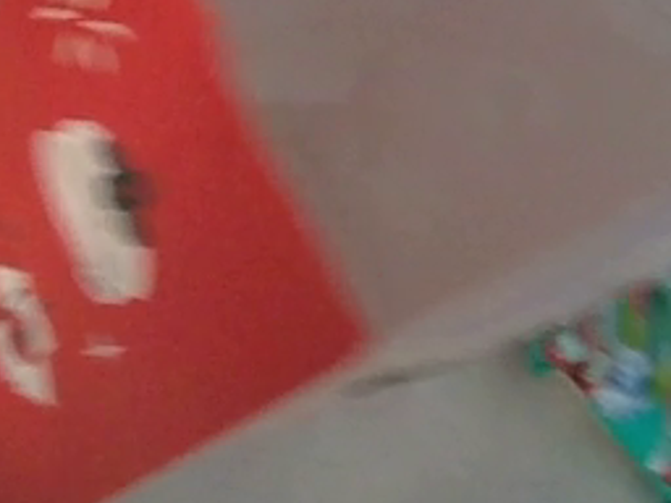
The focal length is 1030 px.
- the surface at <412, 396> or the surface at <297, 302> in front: The surface at <297, 302>
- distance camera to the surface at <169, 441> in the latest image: 21 cm
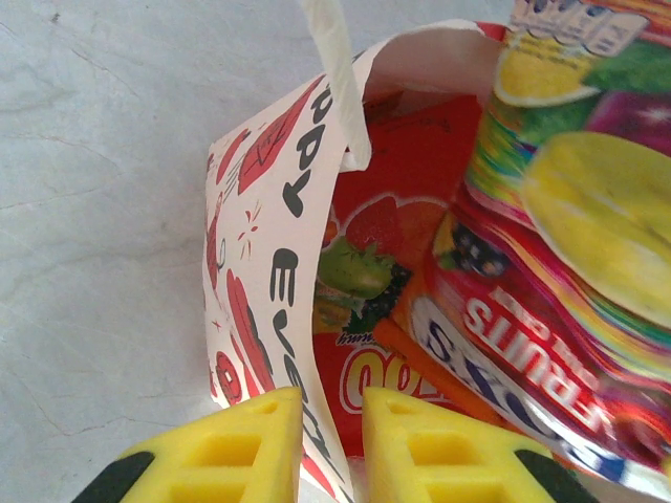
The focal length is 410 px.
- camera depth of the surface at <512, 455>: 6 cm
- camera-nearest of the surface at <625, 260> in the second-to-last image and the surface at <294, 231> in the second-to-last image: The surface at <294, 231> in the second-to-last image
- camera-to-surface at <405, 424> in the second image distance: 7 cm
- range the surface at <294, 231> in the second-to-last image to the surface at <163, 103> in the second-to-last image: 4 cm
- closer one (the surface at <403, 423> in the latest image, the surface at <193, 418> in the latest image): The surface at <403, 423> in the latest image
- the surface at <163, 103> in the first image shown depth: 18 cm
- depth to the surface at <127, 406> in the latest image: 30 cm
